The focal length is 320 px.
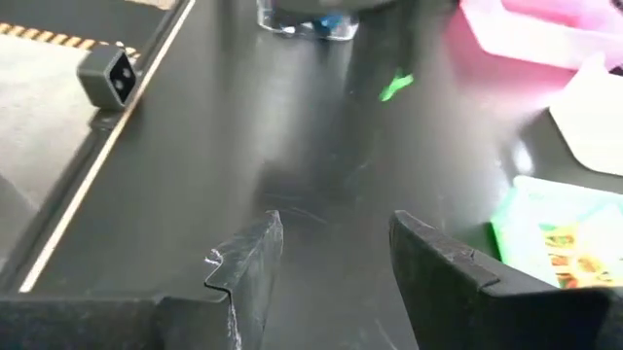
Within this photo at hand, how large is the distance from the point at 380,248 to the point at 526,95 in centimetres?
36.9

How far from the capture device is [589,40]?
1.600 ft

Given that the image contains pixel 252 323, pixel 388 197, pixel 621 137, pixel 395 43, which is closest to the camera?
pixel 252 323

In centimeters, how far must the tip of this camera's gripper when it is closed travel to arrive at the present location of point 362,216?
19.5

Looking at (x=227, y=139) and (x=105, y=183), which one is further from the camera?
(x=227, y=139)

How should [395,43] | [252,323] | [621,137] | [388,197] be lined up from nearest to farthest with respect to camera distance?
[252,323], [388,197], [621,137], [395,43]

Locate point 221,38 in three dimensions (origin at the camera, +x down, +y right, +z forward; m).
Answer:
(-0.178, -0.117, 0.415)

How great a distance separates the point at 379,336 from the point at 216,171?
19.8 centimetres

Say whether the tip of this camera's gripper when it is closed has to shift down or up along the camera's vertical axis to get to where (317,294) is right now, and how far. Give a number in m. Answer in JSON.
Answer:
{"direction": "down", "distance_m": 0.078}

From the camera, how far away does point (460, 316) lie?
2.60 inches

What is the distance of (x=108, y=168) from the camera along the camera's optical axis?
28.0 centimetres

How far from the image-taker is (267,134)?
0.34 meters

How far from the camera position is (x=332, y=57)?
0.43m

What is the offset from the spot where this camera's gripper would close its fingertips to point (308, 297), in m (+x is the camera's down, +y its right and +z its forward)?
(0.080, -0.012, 0.139)

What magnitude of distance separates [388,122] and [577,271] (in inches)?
9.19

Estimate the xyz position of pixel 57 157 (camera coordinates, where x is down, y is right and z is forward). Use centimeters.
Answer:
(-1.4, -22.5, 27.9)

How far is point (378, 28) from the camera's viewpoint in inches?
19.81

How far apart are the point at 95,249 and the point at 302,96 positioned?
25.7 cm

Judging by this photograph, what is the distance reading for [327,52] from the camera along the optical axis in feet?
1.45

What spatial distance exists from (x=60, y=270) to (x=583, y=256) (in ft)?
1.46

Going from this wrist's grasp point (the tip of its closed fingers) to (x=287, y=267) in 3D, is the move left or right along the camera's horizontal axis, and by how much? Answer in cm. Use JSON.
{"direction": "left", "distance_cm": 2.9}

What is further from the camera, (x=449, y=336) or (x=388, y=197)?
(x=388, y=197)

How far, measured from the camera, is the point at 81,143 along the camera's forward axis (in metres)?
0.29

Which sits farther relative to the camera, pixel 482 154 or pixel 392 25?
pixel 392 25

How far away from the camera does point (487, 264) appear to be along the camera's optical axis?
6.9cm

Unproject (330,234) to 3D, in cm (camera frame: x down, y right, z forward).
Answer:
(5.5, 1.8, 28.3)

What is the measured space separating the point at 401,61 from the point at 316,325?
379mm
